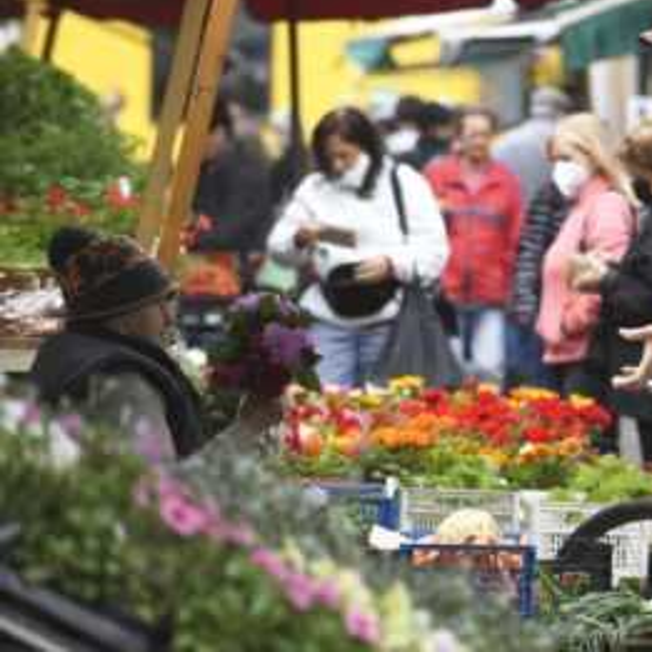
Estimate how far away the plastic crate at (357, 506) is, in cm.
1460.5
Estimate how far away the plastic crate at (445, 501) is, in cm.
1504.5
